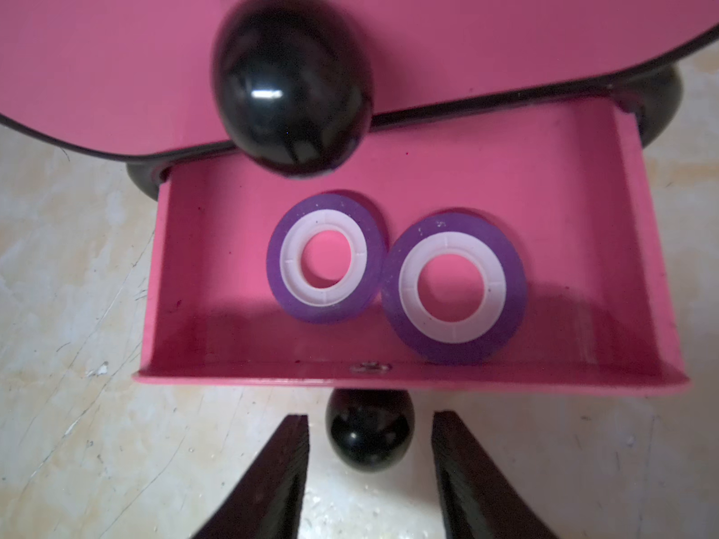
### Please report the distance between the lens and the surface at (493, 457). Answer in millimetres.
The camera is 123 millimetres from the surface at (493, 457).

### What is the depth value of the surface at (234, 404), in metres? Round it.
Around 0.16 metres.

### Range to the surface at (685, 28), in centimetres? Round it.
Close to 6 centimetres.

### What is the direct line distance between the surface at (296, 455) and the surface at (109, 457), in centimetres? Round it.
Approximately 15 centimetres.

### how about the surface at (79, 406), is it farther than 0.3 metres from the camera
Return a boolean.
false

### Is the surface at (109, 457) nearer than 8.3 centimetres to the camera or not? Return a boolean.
false

